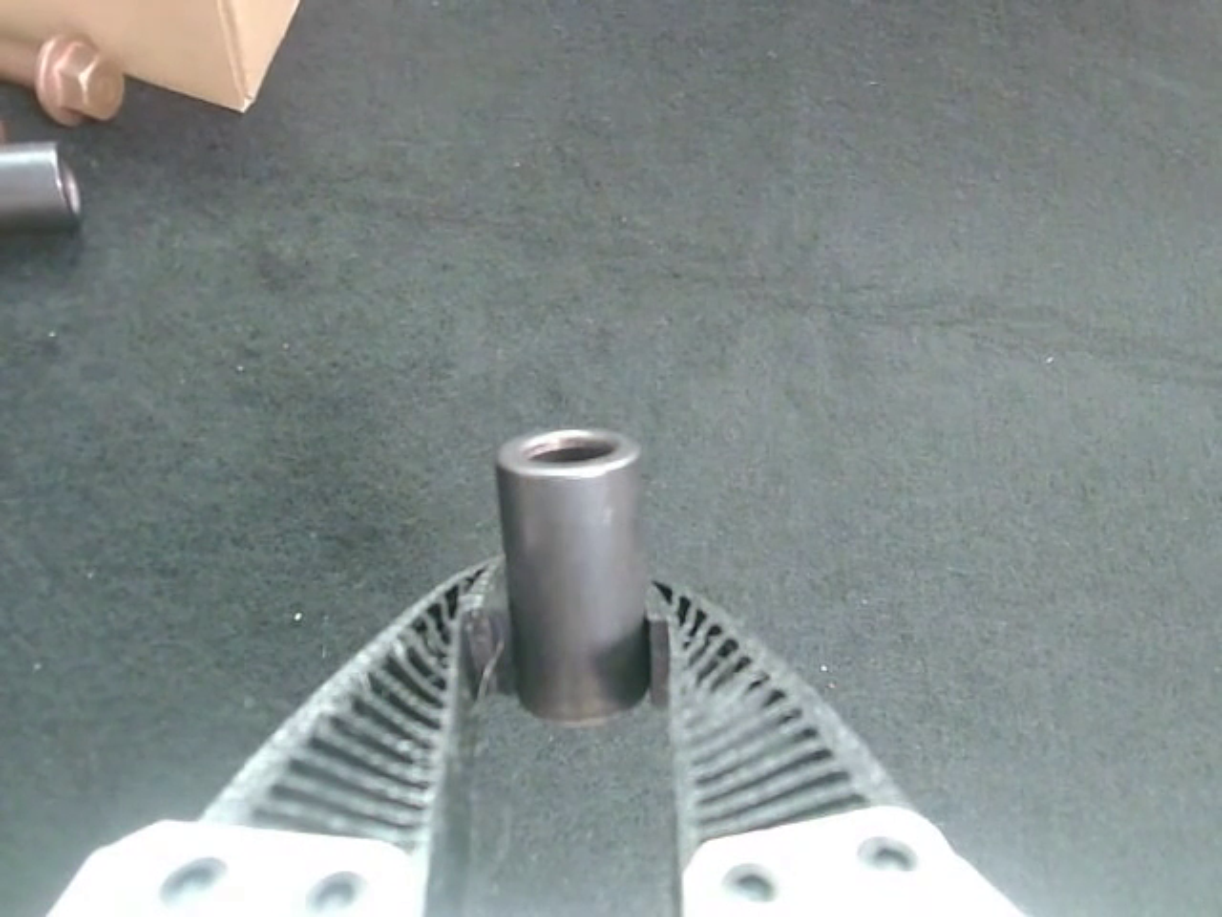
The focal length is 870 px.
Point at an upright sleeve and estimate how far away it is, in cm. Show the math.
Position in the image: (571, 545)
Opposite edges: (565, 430), (585, 721)
Apparent span = √((585 − 565)² + (721 − 430)²) = 292 px
True span ≈ 3.9 cm
Depth = focal length × true span / apparent span = 870 × 3.9 / 292 = 11.6 cm
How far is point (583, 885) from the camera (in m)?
0.178
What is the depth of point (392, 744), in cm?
9.0
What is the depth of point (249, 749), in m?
0.172
